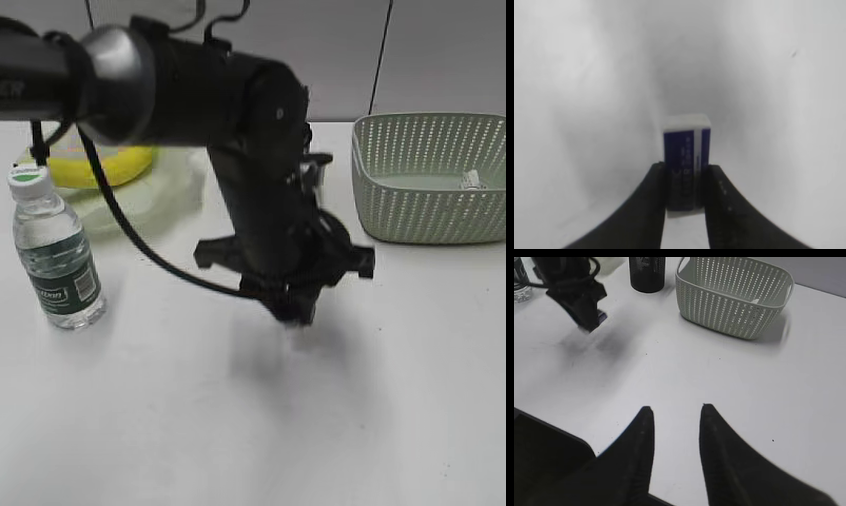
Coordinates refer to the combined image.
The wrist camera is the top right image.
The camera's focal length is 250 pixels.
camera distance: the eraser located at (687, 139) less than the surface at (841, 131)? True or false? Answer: True.
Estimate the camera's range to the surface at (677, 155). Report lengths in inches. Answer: 4.3 inches.
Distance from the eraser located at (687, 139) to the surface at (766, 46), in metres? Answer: 0.081 metres.
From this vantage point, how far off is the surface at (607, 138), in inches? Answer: 6.0 inches.
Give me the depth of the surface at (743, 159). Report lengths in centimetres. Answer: 17.6 centimetres.
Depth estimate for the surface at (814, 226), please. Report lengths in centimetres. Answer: 21.2 centimetres.
